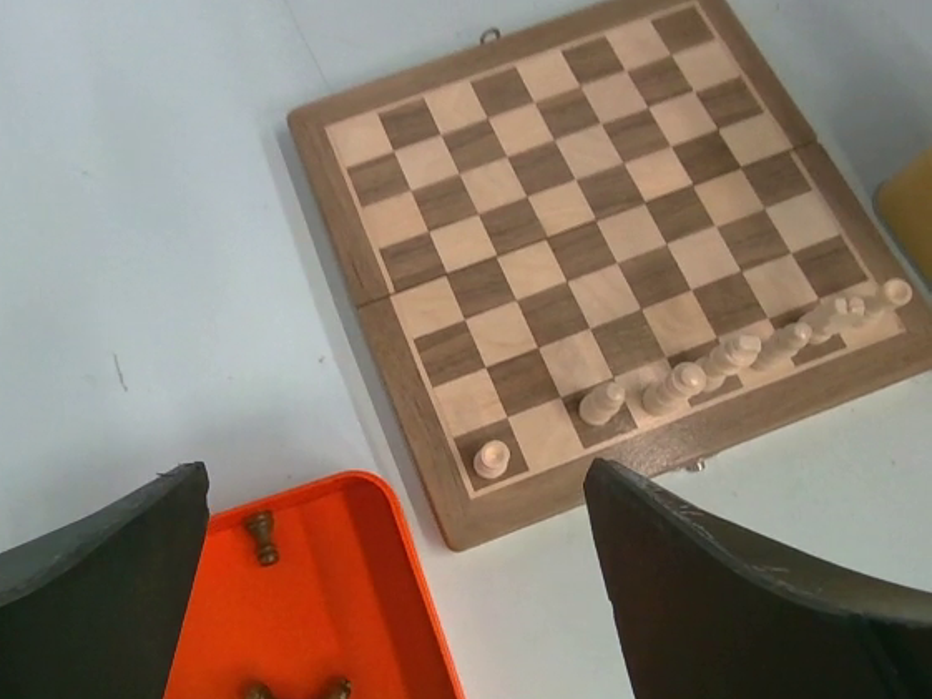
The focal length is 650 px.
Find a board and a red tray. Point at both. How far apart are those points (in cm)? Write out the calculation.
Board: pixel (590, 196), depth ≈ 37.4 cm
Red tray: pixel (343, 608), depth ≈ 34.3 cm
Offset in the image plane ≈ 26.7 cm
Depth offset = 37.4 − 34.3 = 3.1 cm
Straight-line distance = √(offset in the image plane² + depth offset²) = √(26.7² + 3.1²) = 26.9 cm
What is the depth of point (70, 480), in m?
0.37
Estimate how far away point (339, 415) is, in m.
0.37
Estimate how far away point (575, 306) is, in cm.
35.6
